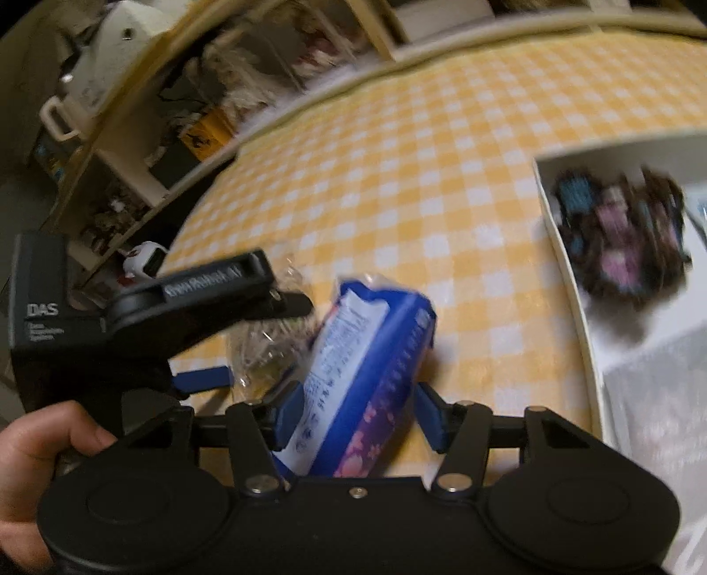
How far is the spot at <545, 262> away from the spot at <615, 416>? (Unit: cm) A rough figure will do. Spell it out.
eleven centimetres
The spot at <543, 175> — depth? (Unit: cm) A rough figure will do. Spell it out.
seventeen centimetres
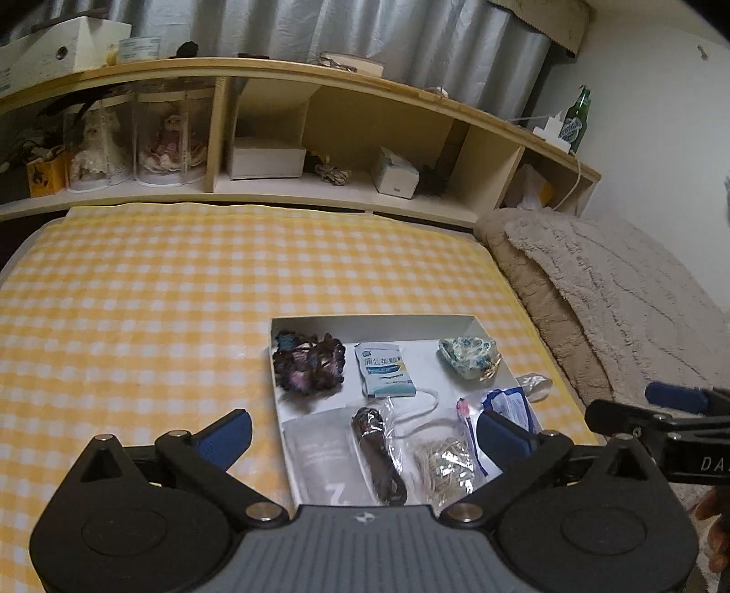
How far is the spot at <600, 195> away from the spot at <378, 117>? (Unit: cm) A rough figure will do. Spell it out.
seventy-two centimetres
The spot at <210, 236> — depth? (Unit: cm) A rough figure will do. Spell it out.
fifty-five centimetres
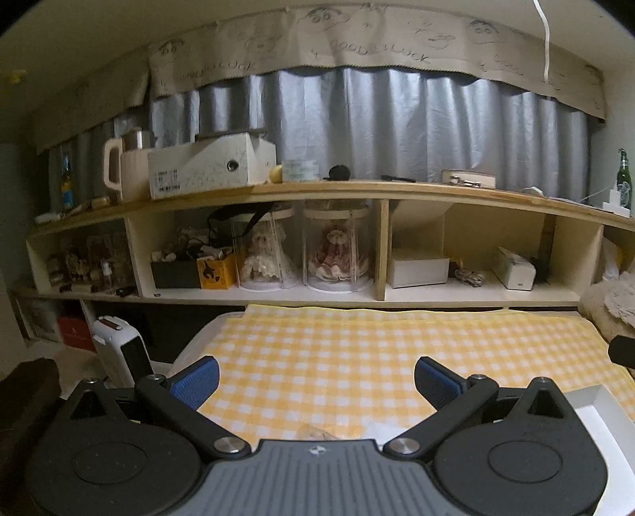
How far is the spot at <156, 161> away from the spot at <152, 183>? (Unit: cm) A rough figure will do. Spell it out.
five centimetres
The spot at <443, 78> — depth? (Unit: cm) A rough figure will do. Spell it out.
seventy-three centimetres
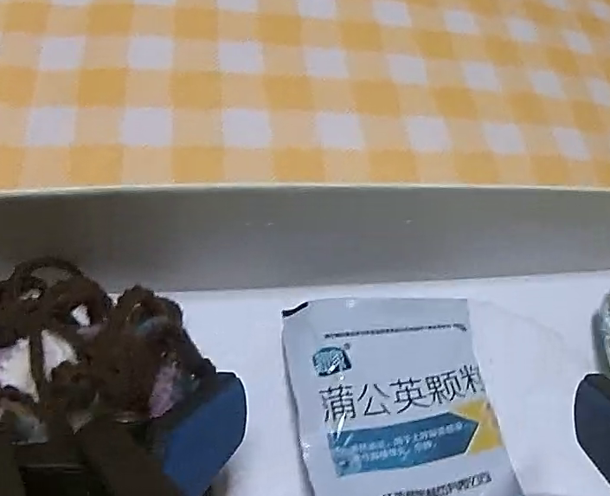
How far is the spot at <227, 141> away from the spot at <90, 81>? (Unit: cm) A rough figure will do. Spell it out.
six centimetres
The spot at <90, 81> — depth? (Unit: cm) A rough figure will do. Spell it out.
twenty-five centimetres
